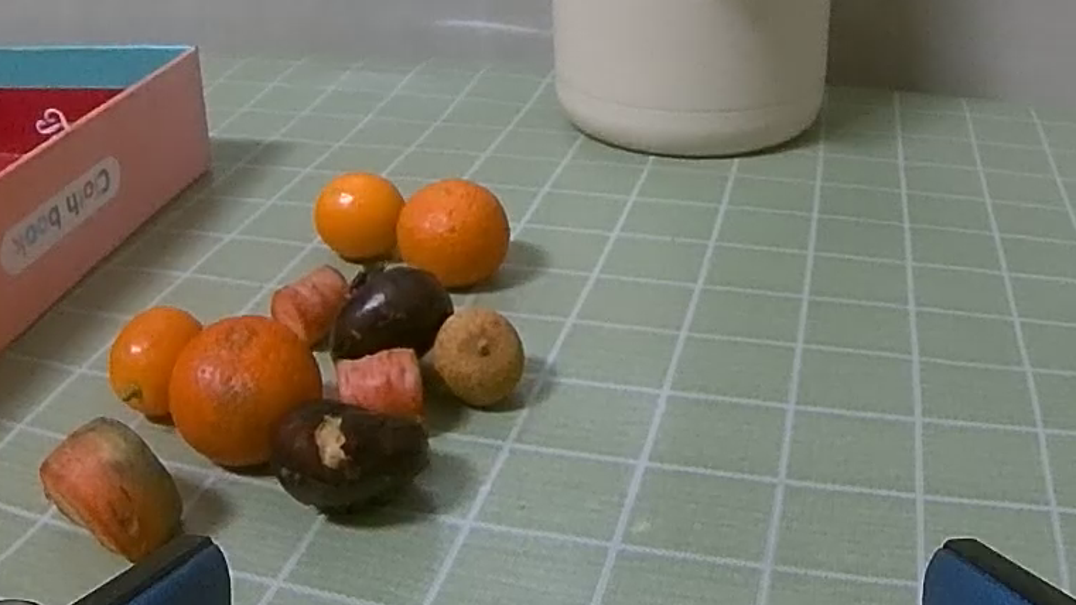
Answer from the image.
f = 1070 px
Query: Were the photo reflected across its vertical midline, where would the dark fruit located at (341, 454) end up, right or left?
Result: right
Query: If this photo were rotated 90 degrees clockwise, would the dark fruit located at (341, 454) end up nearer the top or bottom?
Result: top
